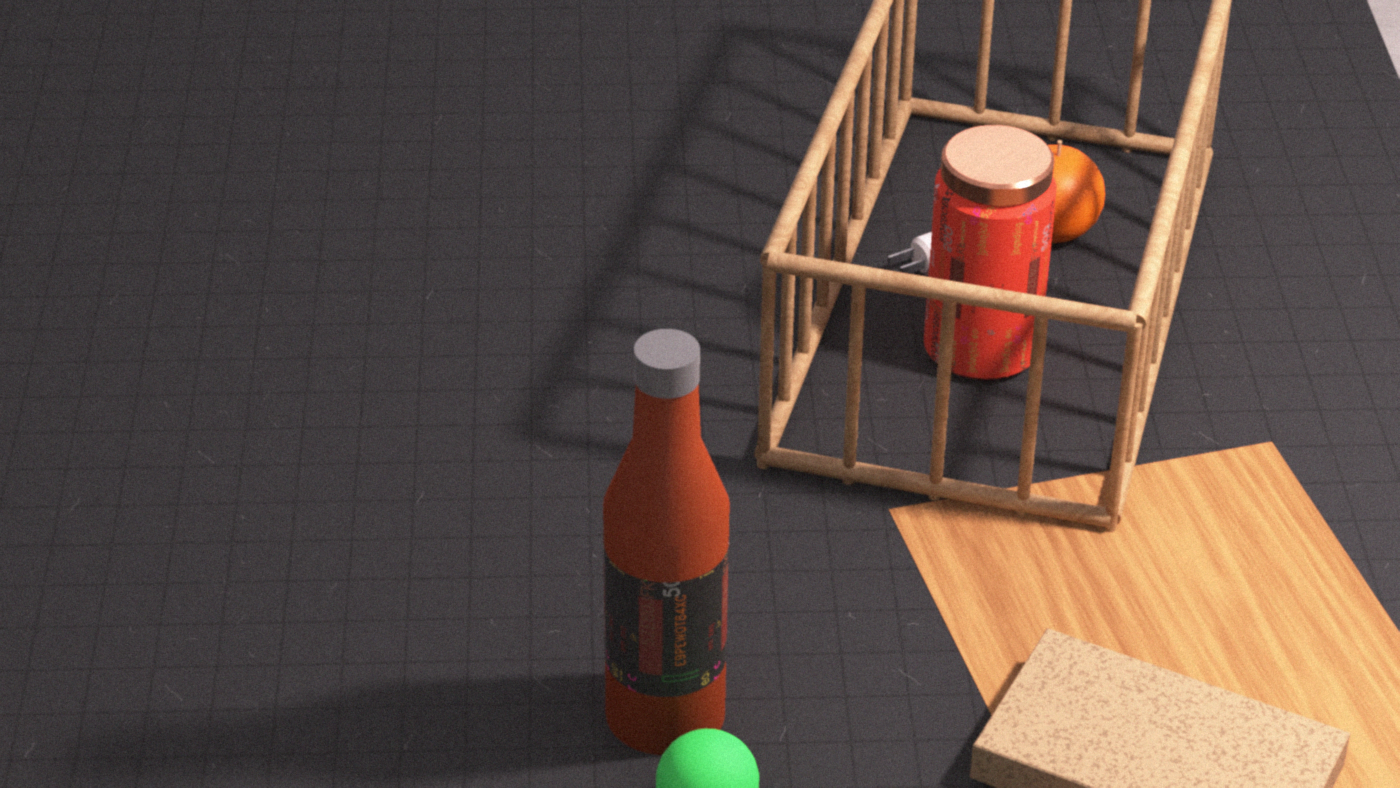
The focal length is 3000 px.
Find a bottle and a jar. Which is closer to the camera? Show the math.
Bottle: at (665, 559), depth ≈ 140.7 cm
Jar: at (991, 243), depth ≈ 165.7 cm
Depths: 140.7 < 165.7
Closer: bottle
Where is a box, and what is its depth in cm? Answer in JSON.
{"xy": [1143, 729], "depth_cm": 147.1}
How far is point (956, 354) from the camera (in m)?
1.71
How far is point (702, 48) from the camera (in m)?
2.00
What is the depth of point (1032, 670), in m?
1.50
